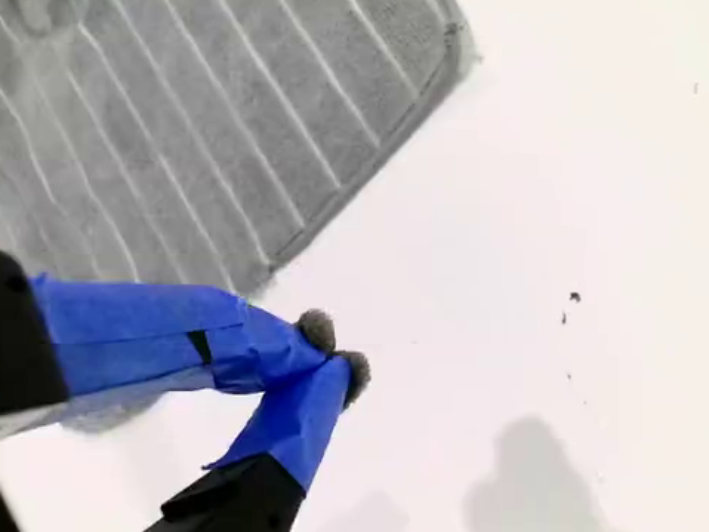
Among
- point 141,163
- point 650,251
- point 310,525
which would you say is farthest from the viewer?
point 141,163

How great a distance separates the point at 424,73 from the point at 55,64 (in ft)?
0.750

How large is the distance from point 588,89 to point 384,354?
0.412 ft

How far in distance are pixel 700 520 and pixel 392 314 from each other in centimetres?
13.0

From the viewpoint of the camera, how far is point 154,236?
1.116 ft

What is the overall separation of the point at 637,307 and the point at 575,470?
0.061 metres

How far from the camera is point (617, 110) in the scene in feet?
0.746

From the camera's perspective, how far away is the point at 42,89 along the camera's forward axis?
39.2 cm

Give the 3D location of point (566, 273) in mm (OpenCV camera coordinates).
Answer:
(75, 3, 234)

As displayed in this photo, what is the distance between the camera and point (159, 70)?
13.41 inches

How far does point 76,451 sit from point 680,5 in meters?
0.347

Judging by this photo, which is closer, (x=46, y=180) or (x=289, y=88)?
(x=289, y=88)

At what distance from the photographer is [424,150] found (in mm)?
267

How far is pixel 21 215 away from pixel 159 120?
12.6 cm

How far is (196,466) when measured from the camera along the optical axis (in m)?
0.319

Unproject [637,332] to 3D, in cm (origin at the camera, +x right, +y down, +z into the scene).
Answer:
(9.5, 2.2, 22.0)

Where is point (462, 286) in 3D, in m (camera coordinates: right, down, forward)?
(0.042, 0.008, 0.255)

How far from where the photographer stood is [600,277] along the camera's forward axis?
0.228 meters

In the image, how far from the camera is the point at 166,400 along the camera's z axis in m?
0.331

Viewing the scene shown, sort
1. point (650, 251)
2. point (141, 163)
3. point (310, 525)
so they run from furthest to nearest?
point (141, 163), point (310, 525), point (650, 251)

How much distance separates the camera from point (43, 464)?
0.379 m

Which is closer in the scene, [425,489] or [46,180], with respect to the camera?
[425,489]

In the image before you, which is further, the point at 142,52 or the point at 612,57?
the point at 142,52
